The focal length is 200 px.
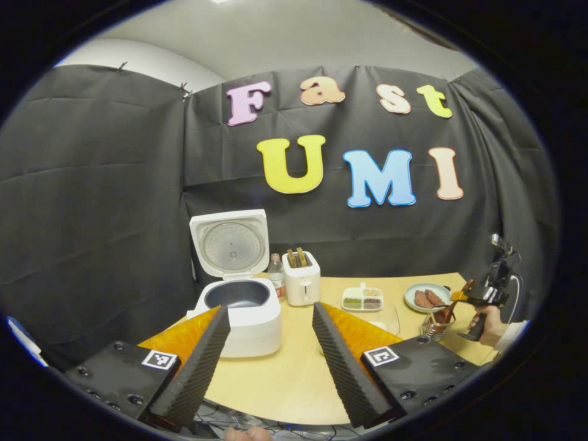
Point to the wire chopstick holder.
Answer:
(433, 326)

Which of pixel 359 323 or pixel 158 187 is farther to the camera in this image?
pixel 158 187

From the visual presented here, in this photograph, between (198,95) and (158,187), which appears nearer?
(158,187)

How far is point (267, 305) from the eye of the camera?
49.1cm

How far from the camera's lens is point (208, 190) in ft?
3.53

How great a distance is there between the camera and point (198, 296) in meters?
1.07

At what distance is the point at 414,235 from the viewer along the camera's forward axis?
2.972 ft

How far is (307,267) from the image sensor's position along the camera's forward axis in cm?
74.2

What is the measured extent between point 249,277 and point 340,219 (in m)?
0.56

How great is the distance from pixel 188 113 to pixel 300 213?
1.14 metres

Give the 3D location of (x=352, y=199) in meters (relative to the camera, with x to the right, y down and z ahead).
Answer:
(0.299, -0.118, 0.958)

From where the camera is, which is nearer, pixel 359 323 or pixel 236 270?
pixel 359 323

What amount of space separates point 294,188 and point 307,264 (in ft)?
1.47

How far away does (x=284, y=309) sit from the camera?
2.303ft

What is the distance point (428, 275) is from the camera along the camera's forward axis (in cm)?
81.2

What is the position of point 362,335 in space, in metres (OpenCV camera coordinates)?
(0.042, 0.074, 0.089)

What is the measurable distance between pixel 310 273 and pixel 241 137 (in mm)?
910

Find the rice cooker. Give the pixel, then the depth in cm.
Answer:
(242, 312), 42.6 cm

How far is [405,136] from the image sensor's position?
0.84 metres
